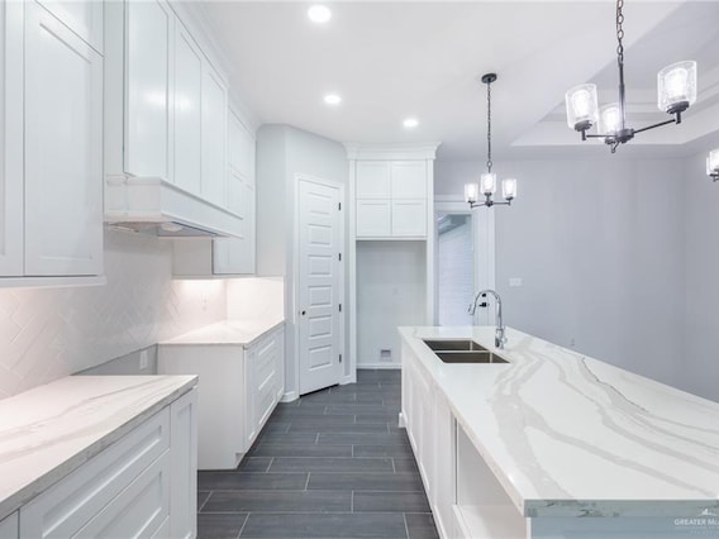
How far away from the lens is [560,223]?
5.29 metres

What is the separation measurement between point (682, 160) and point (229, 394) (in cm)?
644

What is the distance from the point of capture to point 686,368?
206 inches

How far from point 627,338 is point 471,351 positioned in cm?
395

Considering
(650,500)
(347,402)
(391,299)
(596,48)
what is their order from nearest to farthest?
(650,500) → (596,48) → (347,402) → (391,299)

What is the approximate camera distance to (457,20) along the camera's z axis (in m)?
2.39

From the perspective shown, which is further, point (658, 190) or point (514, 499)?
point (658, 190)

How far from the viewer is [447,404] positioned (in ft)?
5.26

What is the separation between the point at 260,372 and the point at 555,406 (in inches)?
86.3

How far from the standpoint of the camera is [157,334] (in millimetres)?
2489

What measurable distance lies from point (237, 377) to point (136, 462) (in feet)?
4.33

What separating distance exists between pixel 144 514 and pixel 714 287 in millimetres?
6434

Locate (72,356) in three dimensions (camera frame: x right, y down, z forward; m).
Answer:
(-1.38, 0.42, 1.70)

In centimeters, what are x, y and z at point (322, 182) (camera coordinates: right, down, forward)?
(-44, -101, 425)

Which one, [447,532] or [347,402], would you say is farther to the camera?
[347,402]

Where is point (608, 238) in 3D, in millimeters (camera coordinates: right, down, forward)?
(3448, -432, 5301)

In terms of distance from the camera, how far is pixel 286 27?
7.80 ft

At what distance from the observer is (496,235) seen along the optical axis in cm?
527

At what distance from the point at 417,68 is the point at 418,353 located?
86.9 inches

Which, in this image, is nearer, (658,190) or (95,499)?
(95,499)

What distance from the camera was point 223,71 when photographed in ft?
8.95

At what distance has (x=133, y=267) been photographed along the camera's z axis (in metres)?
2.21

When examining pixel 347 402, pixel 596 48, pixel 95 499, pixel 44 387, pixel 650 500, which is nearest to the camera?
pixel 650 500
